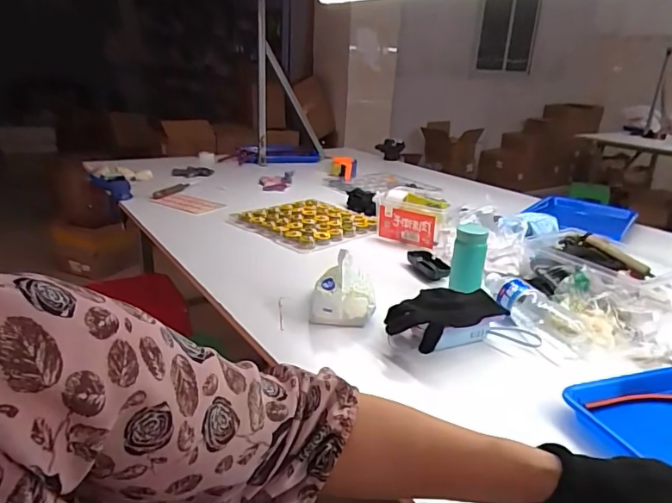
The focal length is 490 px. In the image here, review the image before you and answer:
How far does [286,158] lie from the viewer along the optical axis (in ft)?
6.787

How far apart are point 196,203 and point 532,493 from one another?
48.17 inches

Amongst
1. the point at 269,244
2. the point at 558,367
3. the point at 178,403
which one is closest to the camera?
the point at 178,403

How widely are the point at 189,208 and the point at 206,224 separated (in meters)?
0.118

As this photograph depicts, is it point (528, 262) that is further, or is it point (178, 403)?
point (528, 262)

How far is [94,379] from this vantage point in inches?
8.56

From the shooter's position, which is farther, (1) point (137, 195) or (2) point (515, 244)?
(1) point (137, 195)

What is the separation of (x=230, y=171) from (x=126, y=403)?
165.1cm

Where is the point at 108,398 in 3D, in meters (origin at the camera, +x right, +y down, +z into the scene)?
(-0.102, 0.066, 0.222)

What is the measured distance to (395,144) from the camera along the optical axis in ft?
7.347

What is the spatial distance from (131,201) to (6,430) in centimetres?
129.2

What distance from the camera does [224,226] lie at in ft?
4.074

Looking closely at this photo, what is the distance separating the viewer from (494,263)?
1.004 meters

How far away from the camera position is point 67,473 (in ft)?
0.728

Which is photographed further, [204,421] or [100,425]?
[204,421]

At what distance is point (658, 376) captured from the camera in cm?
65.6

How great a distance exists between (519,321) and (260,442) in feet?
1.976

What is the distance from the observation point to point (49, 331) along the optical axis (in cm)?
21.0

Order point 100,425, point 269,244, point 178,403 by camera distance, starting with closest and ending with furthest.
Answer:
point 100,425 → point 178,403 → point 269,244

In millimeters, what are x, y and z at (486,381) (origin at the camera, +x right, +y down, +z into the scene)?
(223, 192, 727)

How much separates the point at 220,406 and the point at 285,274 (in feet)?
2.725

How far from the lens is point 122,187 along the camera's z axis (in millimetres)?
1372

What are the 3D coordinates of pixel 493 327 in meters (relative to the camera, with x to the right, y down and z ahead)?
(0.244, 0.119, 0.763)
